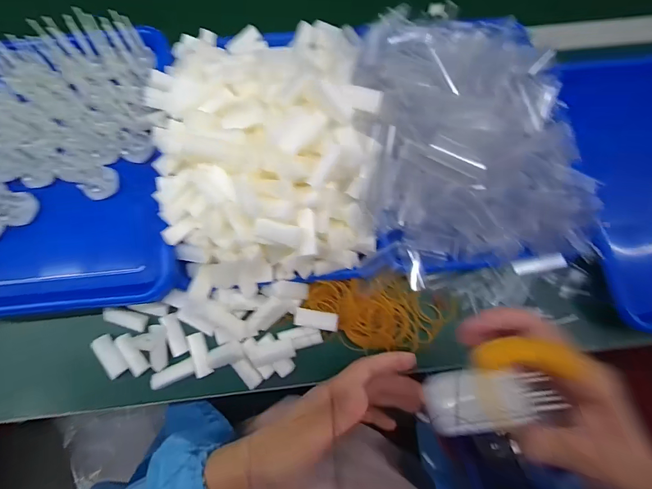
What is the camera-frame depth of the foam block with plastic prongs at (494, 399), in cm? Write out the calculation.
Edge pixels: (426, 414), (566, 401)
Actual span across the view ≈ 9.2 cm
Apparent span = sqrt((566 - 426)^2 + (414 - 401)^2) = 141 px
Focal length ≈ 360 px
Distance = focal length * actual span / apparent span = 360 * 9.2 / 141 = 23.5 cm
